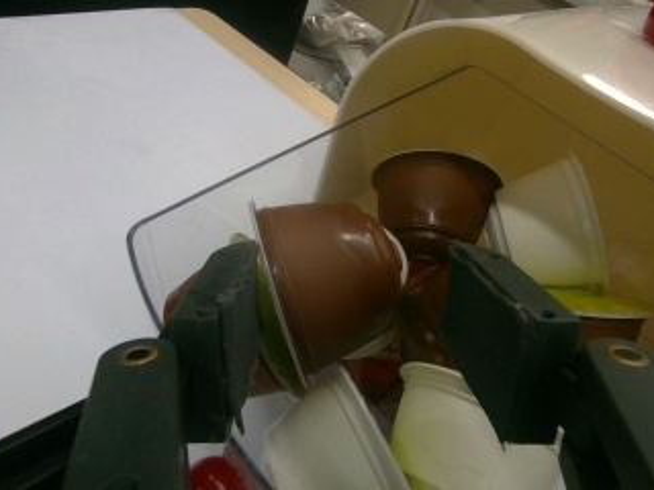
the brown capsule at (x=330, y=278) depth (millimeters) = 94
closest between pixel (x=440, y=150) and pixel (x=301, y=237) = pixel (x=301, y=237)
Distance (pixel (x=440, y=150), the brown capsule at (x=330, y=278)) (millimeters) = 94
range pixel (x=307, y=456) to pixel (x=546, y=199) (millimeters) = 112
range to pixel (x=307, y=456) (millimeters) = 106
